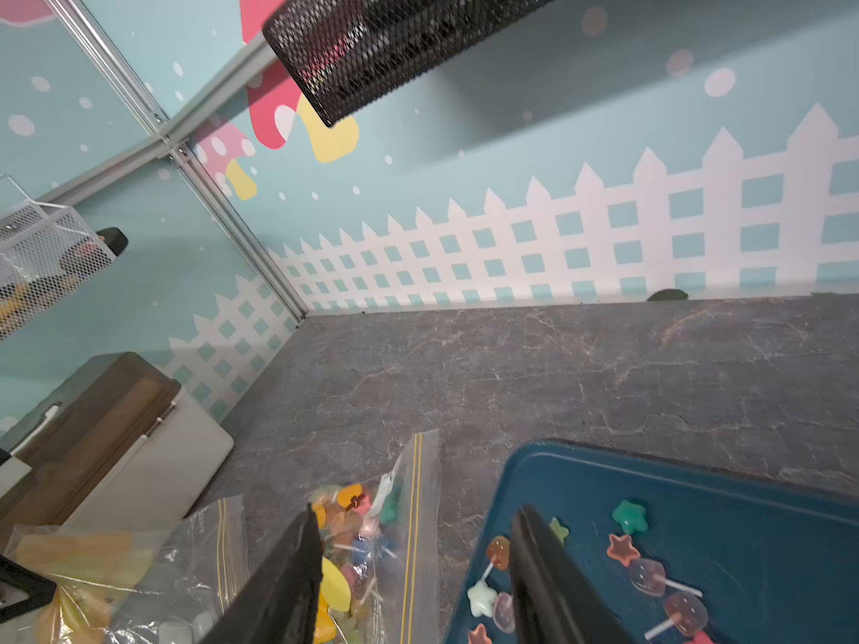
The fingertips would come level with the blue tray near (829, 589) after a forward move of 8.0 centimetres.
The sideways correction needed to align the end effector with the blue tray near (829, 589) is 25.7 centimetres to the right.
